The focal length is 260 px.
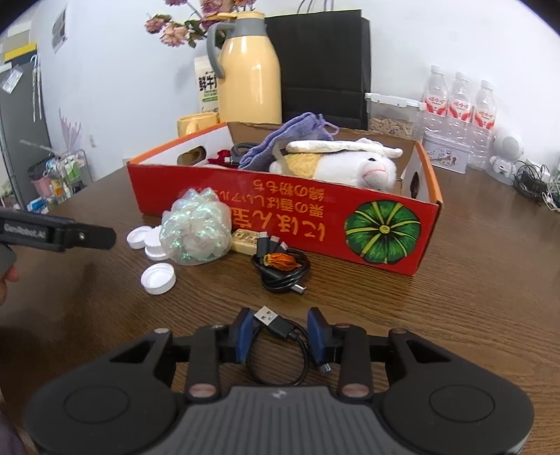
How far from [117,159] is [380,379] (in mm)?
1588

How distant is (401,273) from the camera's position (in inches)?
8.11

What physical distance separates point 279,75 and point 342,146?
1.232 feet

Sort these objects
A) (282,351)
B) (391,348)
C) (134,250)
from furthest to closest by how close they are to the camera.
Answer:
(134,250) → (282,351) → (391,348)

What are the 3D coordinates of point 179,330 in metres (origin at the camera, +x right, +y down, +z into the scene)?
(-0.072, 0.055, 0.170)

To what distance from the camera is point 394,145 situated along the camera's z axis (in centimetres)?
33.9

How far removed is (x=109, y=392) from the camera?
0.153 ft

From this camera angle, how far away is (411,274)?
0.201 m

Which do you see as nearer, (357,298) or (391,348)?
(391,348)

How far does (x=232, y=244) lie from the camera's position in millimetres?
232

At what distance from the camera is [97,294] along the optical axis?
195mm

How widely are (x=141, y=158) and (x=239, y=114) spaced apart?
27.2cm

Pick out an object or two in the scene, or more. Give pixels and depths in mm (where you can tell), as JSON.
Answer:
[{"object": "crumpled iridescent wrapper", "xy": [196, 228], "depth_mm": 199}, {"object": "bundled black cable", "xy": [280, 270]}, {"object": "purple cloth", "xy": [280, 144], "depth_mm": 233}, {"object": "brown wooden table", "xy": [473, 298], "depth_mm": 180}, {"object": "red cardboard box", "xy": [280, 214], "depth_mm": 219}, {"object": "yellow thermos jug", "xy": [250, 77], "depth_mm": 430}]

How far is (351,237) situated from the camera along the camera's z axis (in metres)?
0.204

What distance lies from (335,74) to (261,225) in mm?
455

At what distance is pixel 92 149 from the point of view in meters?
1.289

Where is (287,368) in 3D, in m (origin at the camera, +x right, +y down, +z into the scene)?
(0.004, 0.070, 0.148)

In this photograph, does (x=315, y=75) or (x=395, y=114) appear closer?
(x=395, y=114)
